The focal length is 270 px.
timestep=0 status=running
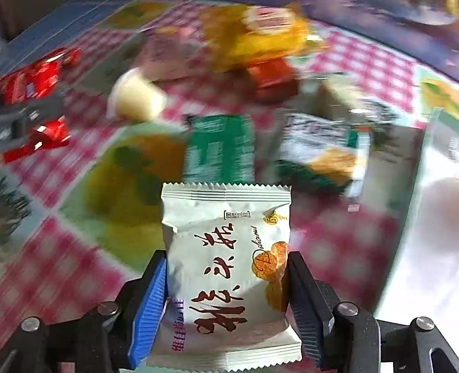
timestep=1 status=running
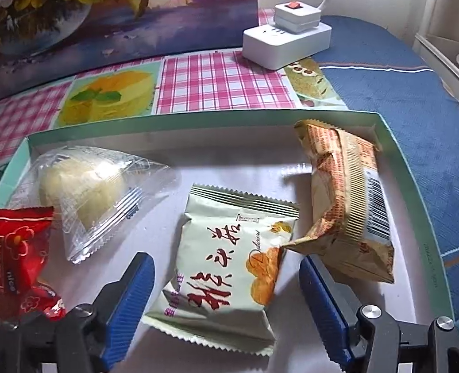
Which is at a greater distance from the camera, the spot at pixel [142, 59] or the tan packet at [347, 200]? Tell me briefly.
The spot at pixel [142, 59] is deeper.
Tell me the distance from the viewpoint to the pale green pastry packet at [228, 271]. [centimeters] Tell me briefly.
The depth is 12.9 cm.
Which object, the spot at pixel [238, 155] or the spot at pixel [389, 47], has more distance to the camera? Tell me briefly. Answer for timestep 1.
The spot at pixel [389, 47], it's more distant.
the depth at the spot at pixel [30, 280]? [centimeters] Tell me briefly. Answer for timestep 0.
Somewhere near 16.2 cm.
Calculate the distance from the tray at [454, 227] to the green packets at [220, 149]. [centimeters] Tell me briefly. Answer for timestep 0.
That's roughly 20.0 cm.
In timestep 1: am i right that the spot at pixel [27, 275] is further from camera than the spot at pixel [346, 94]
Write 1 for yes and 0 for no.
0
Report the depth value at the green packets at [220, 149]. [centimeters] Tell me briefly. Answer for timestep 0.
I'd estimate 18.3 cm.
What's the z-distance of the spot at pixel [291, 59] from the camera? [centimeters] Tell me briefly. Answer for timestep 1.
The spot at pixel [291, 59] sits about 26.9 cm away.
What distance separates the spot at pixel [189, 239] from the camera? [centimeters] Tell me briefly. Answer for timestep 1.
14.2 cm or so.
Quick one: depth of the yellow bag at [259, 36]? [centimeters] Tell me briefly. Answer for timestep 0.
Its depth is about 20.3 cm.
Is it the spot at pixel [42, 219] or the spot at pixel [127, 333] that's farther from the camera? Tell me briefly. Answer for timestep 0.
I think the spot at pixel [42, 219].
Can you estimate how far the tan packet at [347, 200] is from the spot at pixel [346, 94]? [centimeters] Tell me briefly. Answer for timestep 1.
Roughly 16.4 cm.
